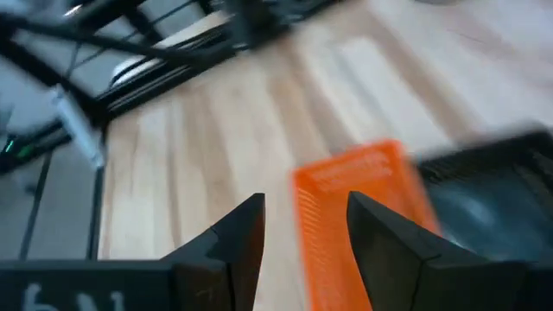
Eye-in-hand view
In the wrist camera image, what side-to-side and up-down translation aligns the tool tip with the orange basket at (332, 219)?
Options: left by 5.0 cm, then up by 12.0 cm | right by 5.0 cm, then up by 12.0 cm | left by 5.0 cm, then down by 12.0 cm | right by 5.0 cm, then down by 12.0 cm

right by 5.0 cm, then down by 12.0 cm

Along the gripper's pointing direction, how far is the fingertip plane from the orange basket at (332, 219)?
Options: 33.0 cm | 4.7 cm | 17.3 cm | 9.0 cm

17.3 cm

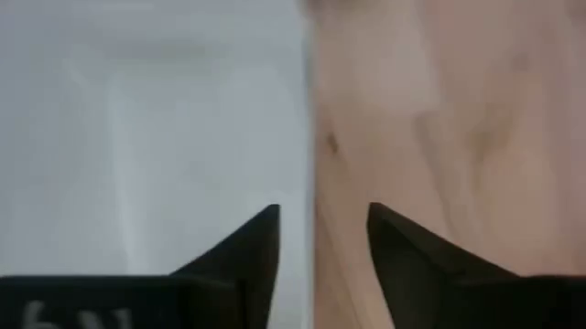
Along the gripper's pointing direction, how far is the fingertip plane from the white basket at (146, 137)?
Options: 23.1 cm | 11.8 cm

11.8 cm

